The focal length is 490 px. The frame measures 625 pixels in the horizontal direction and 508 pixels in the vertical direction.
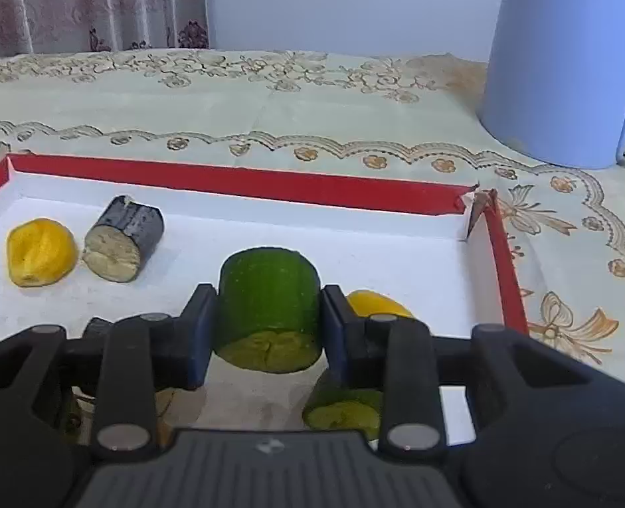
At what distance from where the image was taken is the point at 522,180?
35.6 cm

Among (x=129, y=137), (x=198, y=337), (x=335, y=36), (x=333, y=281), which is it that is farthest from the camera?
(x=335, y=36)

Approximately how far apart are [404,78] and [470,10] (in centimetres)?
61.2

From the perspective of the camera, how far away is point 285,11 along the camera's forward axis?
1148 mm

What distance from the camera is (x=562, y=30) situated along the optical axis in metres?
0.328

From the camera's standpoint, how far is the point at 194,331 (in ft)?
0.320

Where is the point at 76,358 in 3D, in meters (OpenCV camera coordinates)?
(-0.043, 0.021, 0.084)

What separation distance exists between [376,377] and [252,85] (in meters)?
0.446

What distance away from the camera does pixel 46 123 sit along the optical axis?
0.420m

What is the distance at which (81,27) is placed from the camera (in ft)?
3.206

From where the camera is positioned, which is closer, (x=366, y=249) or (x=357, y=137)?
(x=366, y=249)

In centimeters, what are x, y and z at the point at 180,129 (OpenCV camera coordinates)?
(-11.4, -10.7, 41.1)

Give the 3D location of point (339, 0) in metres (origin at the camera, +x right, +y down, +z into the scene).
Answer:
(0.073, -0.598, 1.074)

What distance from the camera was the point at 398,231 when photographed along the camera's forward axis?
29.1 cm

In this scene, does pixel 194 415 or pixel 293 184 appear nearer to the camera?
pixel 194 415

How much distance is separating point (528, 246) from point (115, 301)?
0.799 ft

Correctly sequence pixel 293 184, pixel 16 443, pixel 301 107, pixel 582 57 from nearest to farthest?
1. pixel 16 443
2. pixel 293 184
3. pixel 582 57
4. pixel 301 107

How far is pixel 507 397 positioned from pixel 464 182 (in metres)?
0.303

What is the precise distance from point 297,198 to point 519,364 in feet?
0.720

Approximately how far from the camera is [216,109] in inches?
17.34

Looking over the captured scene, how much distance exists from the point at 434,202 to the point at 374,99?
22.5 cm

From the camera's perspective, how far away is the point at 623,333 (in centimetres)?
23.6

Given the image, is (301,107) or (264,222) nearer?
(264,222)
